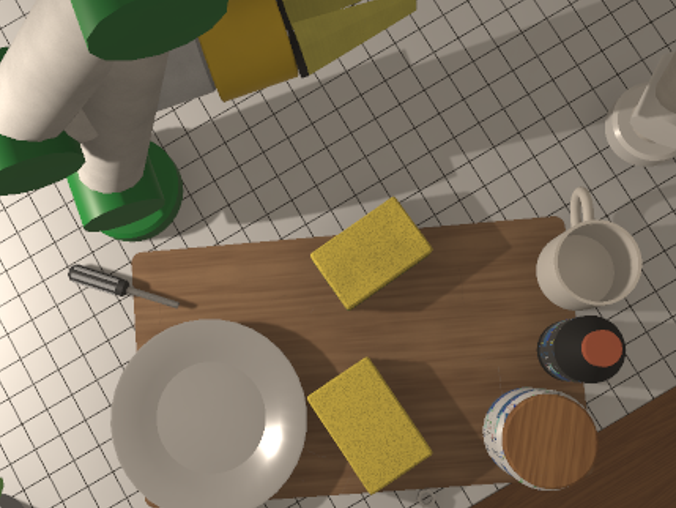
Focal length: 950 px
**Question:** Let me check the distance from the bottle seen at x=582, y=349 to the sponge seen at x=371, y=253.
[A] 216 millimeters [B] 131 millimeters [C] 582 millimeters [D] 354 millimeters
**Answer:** [A]

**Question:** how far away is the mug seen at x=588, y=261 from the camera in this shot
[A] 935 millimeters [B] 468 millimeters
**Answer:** [A]

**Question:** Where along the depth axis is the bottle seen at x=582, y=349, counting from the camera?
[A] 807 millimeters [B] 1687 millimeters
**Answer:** [A]

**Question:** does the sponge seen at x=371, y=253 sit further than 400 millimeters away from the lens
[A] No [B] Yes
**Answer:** [B]

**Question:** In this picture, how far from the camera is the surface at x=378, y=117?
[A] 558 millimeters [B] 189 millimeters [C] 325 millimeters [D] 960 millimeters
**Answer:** [D]

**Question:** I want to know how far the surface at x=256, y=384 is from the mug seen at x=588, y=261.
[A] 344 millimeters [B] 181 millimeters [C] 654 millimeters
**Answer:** [A]

